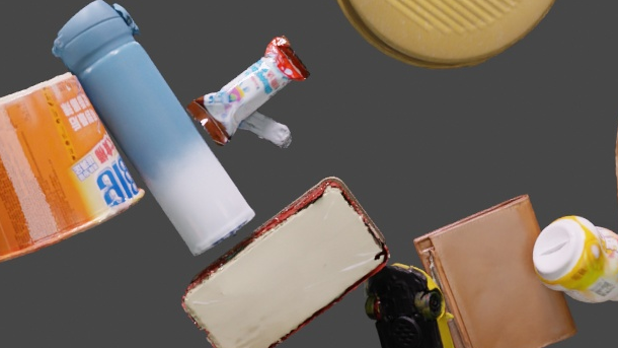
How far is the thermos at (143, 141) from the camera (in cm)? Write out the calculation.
Edges: (78, 10), (231, 235)
Real size across the view ≈ 22.7 cm
Size in the image = √((231 - 78)² + (235 - 10)²) = 272 px
Focal length ≈ 930 px
Depth = focal length × real size / size in the image = 930 × 22.7 / 272 = 77.6 cm
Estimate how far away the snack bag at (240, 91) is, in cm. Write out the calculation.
Edges: (213, 140), (306, 67)
Real size across the view ≈ 9.9 cm
Size in the image = √((306 - 213)² + (140 - 67)²) = 118 px
Depth = focal length × real size / size in the image = 930 × 9.9 / 118 = 78.0 cm
